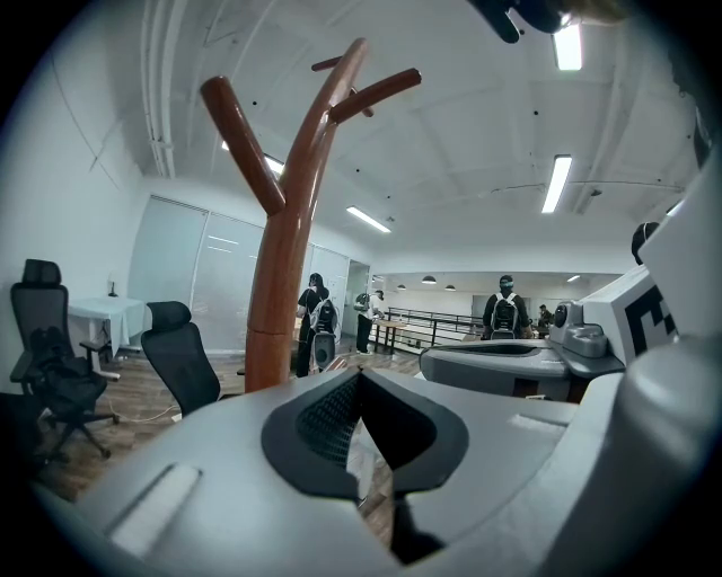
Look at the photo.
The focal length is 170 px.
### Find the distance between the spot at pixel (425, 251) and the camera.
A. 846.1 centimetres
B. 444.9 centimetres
B

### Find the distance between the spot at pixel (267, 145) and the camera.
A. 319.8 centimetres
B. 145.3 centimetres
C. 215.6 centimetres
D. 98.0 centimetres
C

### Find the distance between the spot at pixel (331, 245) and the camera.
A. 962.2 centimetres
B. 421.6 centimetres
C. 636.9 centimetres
B

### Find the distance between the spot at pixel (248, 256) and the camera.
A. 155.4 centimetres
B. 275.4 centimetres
B

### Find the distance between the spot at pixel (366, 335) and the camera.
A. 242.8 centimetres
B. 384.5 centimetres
B

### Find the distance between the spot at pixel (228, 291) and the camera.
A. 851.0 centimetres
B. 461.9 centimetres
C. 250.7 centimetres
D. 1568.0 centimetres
C

